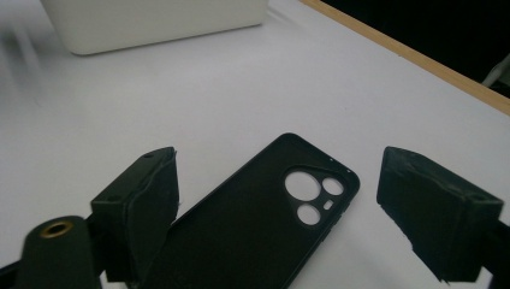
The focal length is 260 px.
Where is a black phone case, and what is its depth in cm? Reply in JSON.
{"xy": [241, 243], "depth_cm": 17.2}
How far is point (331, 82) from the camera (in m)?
0.318
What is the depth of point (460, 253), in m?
0.066
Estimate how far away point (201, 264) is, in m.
0.160
